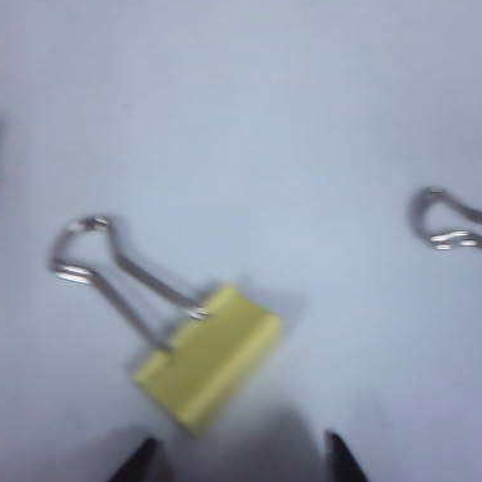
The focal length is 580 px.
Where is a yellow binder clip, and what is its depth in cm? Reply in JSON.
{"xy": [195, 369], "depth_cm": 9.8}
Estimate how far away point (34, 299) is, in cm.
10.2
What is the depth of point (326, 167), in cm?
11.9
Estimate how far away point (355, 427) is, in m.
0.100
